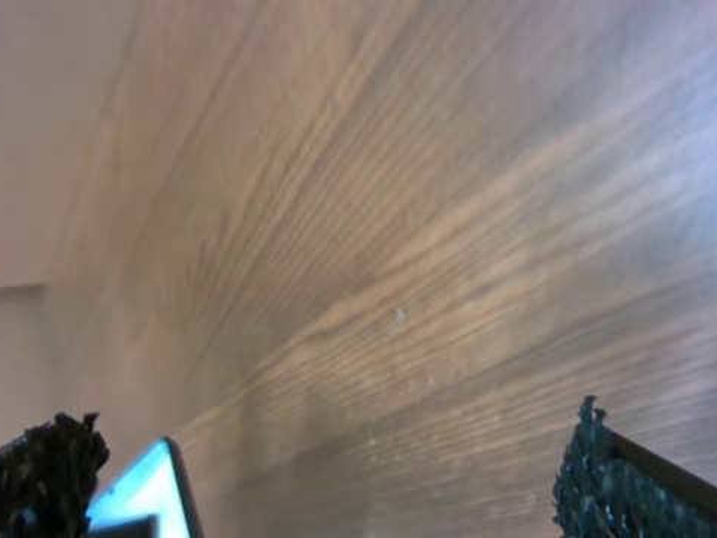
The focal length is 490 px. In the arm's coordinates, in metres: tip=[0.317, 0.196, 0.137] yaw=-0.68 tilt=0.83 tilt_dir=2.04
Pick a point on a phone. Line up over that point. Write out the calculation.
Phone: pixel (145, 507)
Where the gripper would land: (587, 323)
Gap right in the picture ≈ -0.138 m
Gap up in the picture ≈ -0.087 m
Picture right, in the arm's axes = (cos(yaw), sin(yaw)) = (cos(-0.68), sin(-0.68)) = (0.778, -0.629)
Picture up, in the arm's axes = (-sin(yaw), cos(yaw)) = (0.629, 0.778)
Move = gap right × picture right + gap up × picture up = -0.138 × (0.778, -0.629) + (-0.087) × (0.629, 0.778) = (-0.162, 0.019) m
New position = tip + move = (0.317, 0.196) + (-0.162, 0.019) = (0.155, 0.215) m
Length of the move = √((-0.162)² + 0.019²) = 0.163 m
Already lined up (within 0.02 m)? 0.163 ≥ 0.02, so no
